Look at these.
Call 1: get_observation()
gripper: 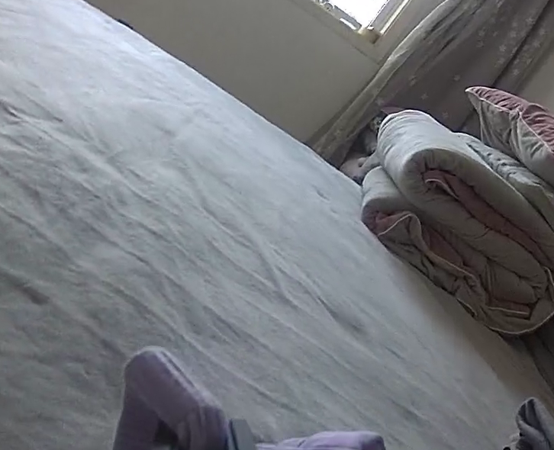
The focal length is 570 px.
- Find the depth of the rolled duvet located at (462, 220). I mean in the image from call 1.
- 117.4 centimeters
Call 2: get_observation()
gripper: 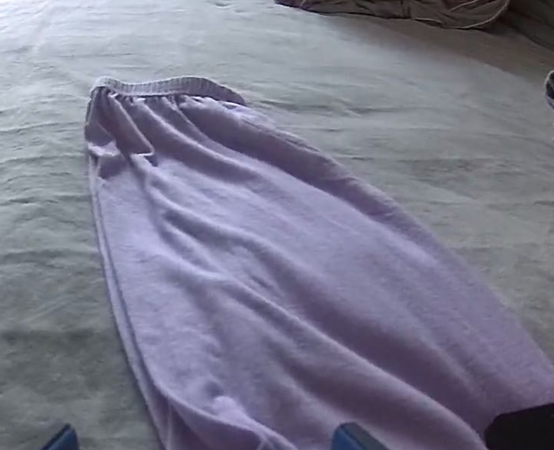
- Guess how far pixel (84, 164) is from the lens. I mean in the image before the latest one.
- 49.3 centimeters
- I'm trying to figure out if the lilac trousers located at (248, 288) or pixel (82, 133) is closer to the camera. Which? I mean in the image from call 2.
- the lilac trousers located at (248, 288)
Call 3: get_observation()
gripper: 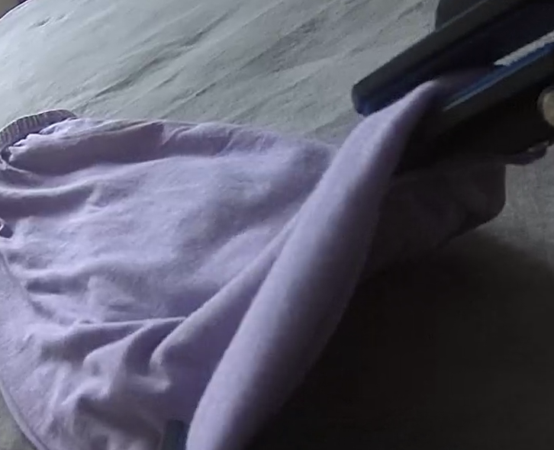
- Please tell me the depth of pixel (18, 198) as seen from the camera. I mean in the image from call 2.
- 31.0 centimeters
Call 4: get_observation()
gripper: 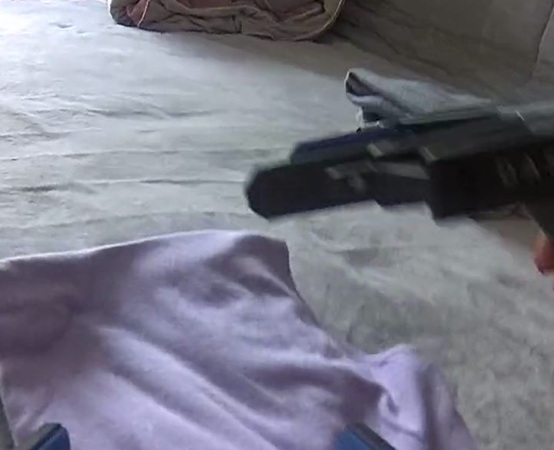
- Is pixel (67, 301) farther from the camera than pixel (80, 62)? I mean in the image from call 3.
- nope
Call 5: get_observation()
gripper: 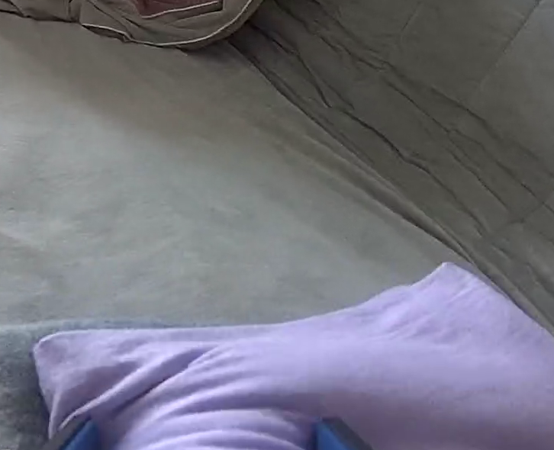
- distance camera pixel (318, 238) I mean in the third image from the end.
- 11.5 centimeters
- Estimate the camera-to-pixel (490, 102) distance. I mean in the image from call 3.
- 10.4 centimeters
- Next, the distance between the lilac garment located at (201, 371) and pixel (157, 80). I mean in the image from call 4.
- 54.5 centimeters
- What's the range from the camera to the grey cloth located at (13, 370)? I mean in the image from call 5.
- 15.8 centimeters
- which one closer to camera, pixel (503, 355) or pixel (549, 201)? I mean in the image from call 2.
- pixel (503, 355)
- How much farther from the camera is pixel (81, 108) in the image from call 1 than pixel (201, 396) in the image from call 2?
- 44.7 centimeters
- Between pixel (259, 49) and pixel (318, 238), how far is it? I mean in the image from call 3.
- 29.4 centimeters
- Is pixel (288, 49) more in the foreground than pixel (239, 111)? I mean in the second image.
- nope
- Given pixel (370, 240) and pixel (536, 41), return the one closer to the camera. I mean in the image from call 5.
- pixel (370, 240)
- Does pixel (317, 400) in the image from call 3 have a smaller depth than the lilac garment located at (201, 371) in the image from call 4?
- yep
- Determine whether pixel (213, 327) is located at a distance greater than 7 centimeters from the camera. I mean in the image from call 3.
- yep
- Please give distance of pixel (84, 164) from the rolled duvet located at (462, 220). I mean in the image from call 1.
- 88.8 centimeters
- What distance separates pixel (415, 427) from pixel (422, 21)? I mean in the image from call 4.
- 108.3 centimeters
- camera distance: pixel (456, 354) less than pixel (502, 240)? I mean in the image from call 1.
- yep
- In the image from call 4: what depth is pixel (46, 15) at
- 110.2 centimeters
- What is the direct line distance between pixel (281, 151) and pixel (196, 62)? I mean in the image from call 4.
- 35.5 centimeters
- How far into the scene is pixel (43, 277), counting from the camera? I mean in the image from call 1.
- 31.2 centimeters
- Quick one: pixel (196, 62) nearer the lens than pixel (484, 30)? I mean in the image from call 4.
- yep
